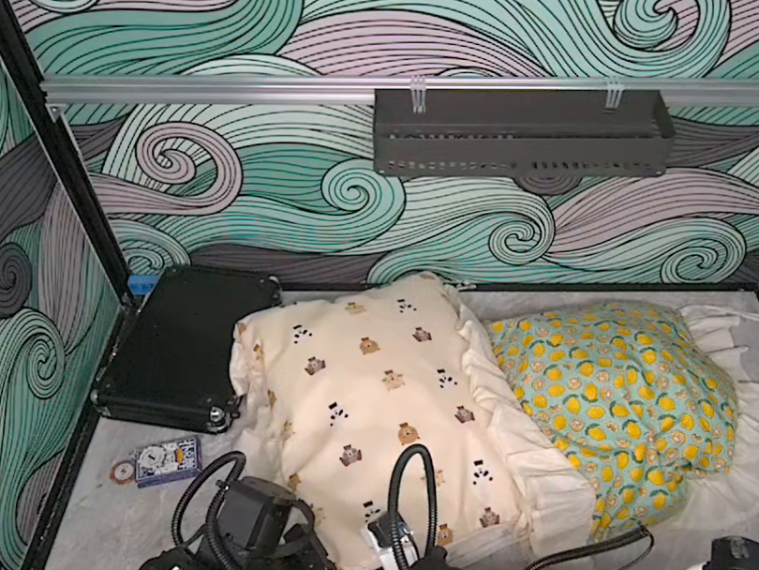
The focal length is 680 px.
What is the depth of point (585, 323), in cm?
103.9
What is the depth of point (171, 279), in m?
1.175
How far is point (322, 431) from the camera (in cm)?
92.1
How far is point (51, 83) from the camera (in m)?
0.968
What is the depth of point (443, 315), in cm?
107.6
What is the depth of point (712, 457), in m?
0.942
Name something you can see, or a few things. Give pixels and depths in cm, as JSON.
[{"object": "blue playing card box", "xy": [170, 459], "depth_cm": 98.9}]
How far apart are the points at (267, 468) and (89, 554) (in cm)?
25.7
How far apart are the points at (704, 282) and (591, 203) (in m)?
0.296
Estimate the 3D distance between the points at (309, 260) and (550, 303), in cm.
44.3
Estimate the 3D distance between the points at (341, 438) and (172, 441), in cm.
28.6
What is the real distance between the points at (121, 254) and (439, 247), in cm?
56.8
